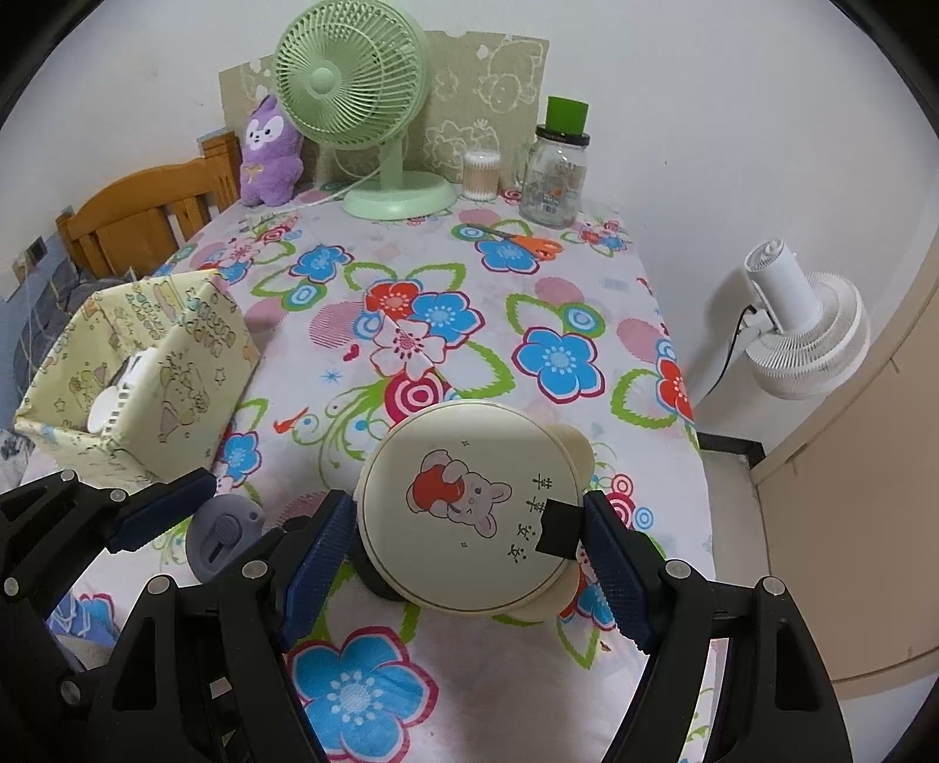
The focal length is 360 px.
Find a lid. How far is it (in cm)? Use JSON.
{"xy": [455, 491], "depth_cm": 11.1}
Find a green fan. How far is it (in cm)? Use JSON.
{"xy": [367, 99], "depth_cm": 27.2}
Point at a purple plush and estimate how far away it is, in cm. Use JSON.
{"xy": [272, 165], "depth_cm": 43.0}
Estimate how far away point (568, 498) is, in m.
0.11
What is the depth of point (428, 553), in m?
0.10
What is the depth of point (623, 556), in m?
0.08
